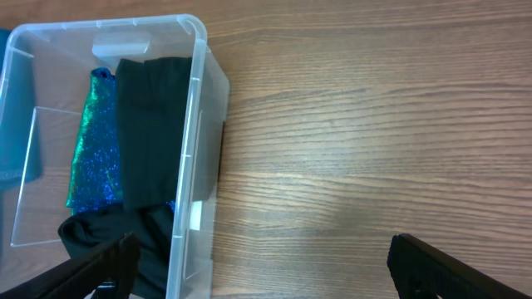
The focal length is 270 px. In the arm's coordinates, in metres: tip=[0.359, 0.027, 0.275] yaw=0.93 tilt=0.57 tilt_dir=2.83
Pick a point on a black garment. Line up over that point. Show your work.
Black garment: pixel (152, 81)
Going straight down, the gripper lands at: (306, 195)
Gap right in the picture ≈ -0.200 m
Gap up in the picture ≈ 0.151 m
Picture right, in the arm's axes = (cos(yaw), sin(yaw)) = (cos(0.93), sin(0.93)) = (0.598, 0.802)
Picture up, in the arm's axes = (-sin(yaw), cos(yaw)) = (-0.802, 0.598)
Move = gap right × picture right + gap up × picture up = -0.200 × (0.598, 0.802) + 0.151 × (-0.802, 0.598) = (-0.241, -0.070) m
New position = tip + move = (0.359, 0.027) + (-0.241, -0.070) = (0.118, -0.043) m
Distance to move = √((-0.241)² + (-0.070)²) = 0.251 m
Lined up before moving (within 0.02 m)? 0.251 ≥ 0.02, so no
